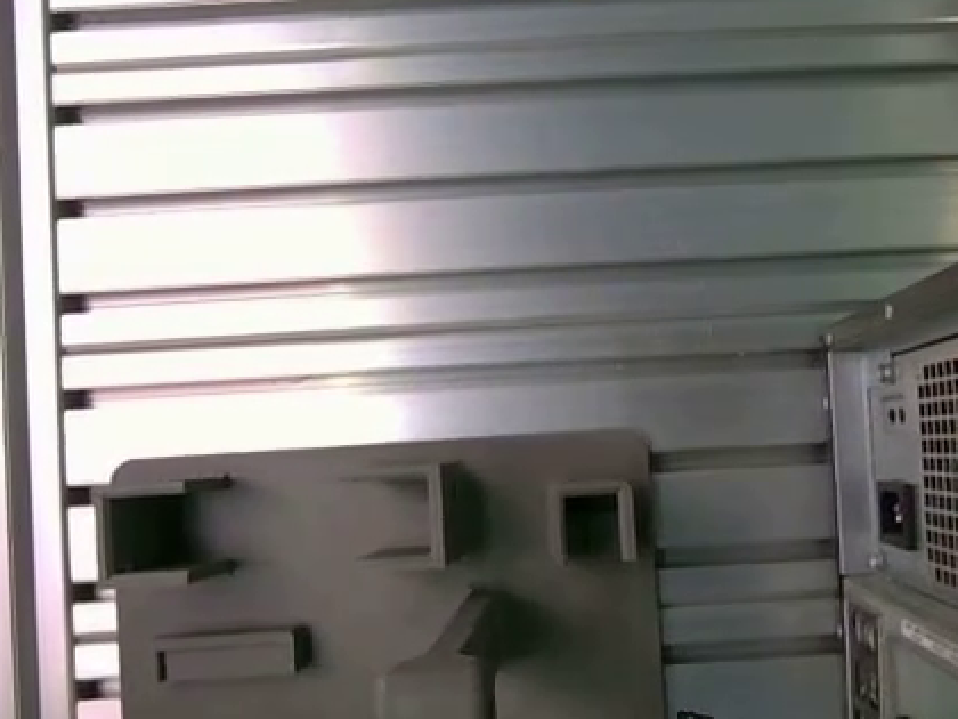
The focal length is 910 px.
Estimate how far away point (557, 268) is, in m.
0.377
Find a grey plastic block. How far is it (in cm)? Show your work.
Pixel: (263, 653)
Edge pixels: (158, 662), (306, 651)
Span in the image = sqrt((306 - 158)**2 + (662 - 651)**2) = 148 px
Physical span ~ 5.9 cm
Distance from the camera = focal length * physical span / span in the image = 910 * 5.9 / 148 = 36.3 cm
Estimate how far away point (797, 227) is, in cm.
37.9
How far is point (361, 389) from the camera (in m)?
0.374
